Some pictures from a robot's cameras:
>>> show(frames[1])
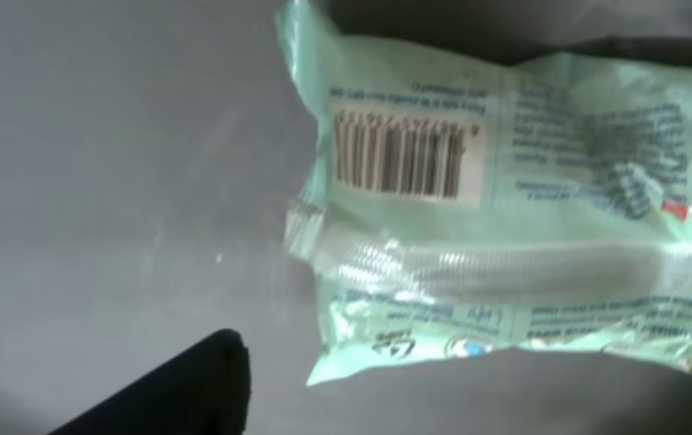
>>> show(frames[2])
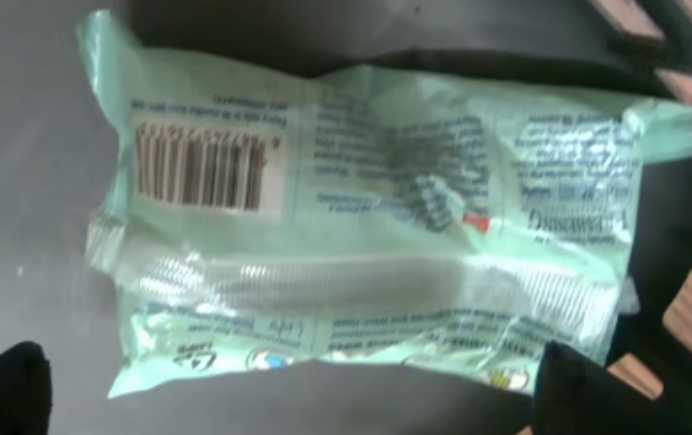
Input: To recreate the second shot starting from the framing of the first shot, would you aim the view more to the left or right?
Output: right
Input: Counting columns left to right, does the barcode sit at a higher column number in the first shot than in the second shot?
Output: yes
